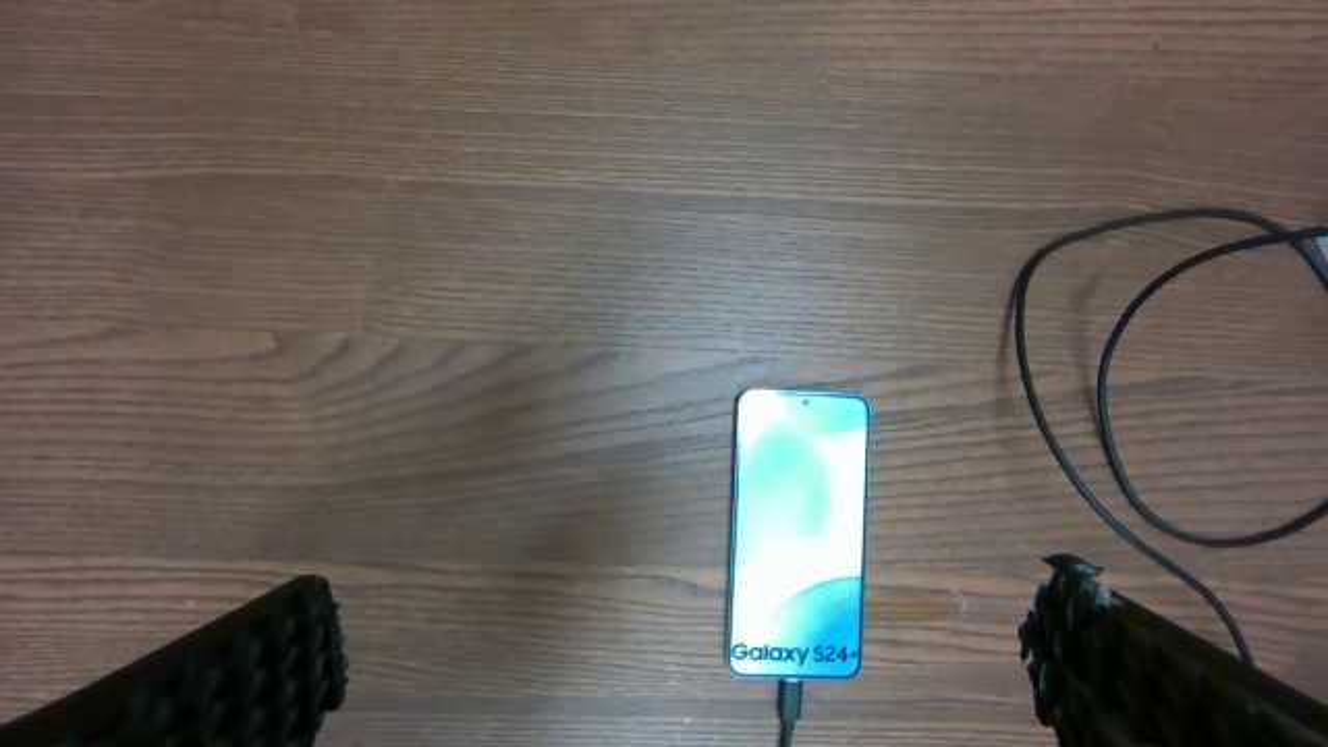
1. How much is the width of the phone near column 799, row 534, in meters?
0.073 m
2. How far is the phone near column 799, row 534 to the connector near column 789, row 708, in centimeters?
9.7 cm
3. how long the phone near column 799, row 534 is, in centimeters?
15.6 cm
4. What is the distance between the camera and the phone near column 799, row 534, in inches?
14.7 in
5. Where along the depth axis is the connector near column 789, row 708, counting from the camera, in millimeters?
373 mm
